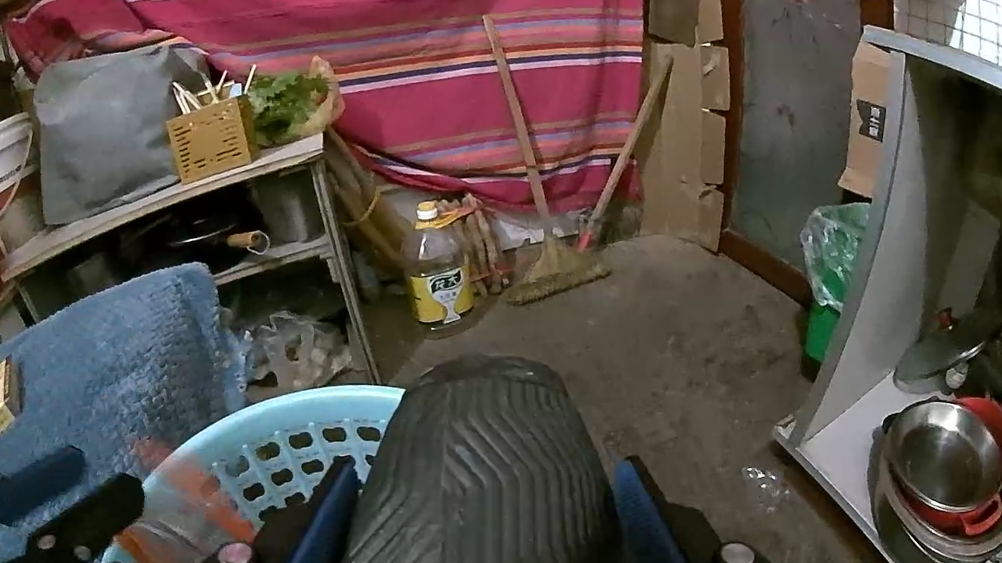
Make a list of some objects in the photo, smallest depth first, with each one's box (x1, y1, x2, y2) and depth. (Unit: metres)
green trash bin: [801, 203, 871, 363]; 0.618 m
yellow small box: [166, 95, 258, 183]; 0.665 m
cooking oil bottle: [403, 201, 473, 330]; 1.091 m
straw broom: [483, 16, 610, 304]; 1.300 m

